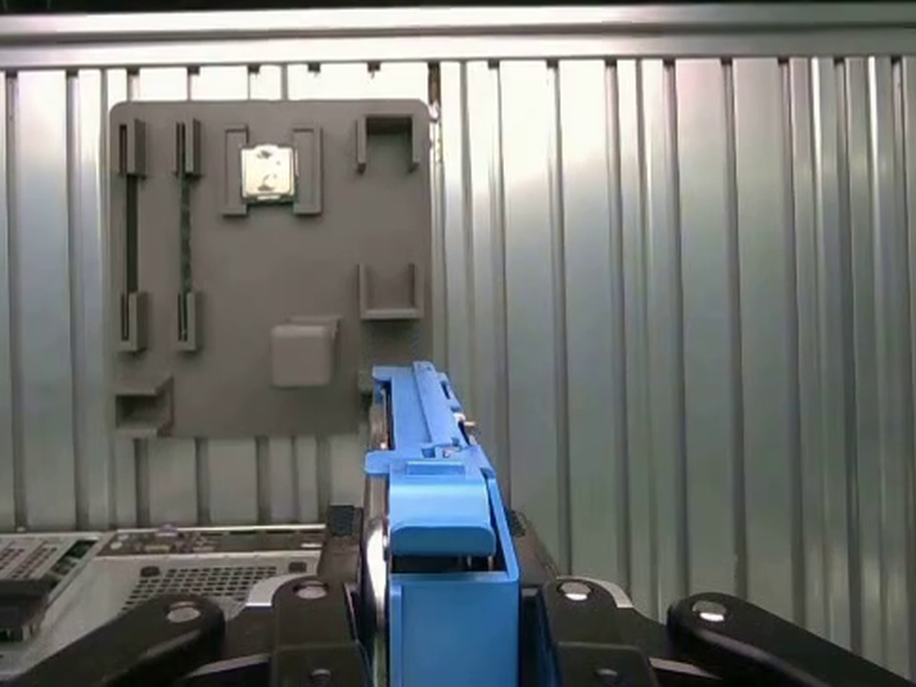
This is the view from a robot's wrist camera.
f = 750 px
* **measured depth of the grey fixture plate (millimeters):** 482
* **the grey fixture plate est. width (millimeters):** 200
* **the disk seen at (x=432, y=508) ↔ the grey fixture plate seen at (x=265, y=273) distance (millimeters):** 372
